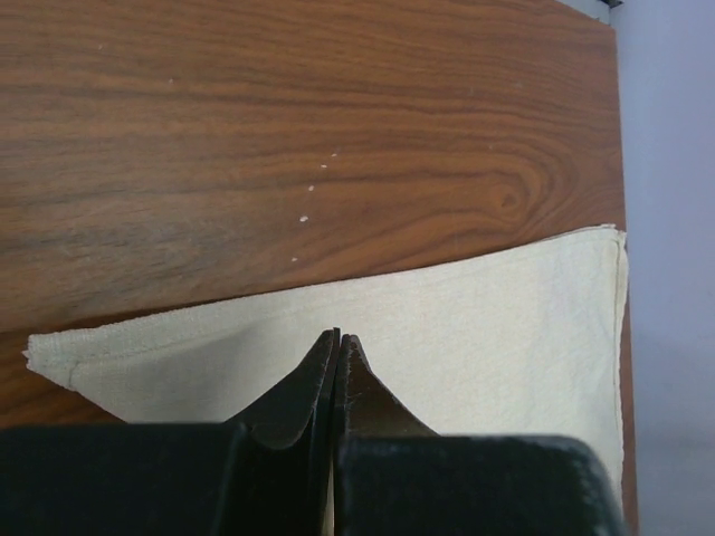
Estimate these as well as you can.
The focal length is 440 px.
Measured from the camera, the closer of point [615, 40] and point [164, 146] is point [164, 146].
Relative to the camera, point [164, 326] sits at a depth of 0.148 m.
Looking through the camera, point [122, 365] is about 0.138 m away.
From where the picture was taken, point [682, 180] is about 0.476 m away.
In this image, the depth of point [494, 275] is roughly 0.290 m.
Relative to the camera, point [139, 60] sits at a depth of 0.144 m.
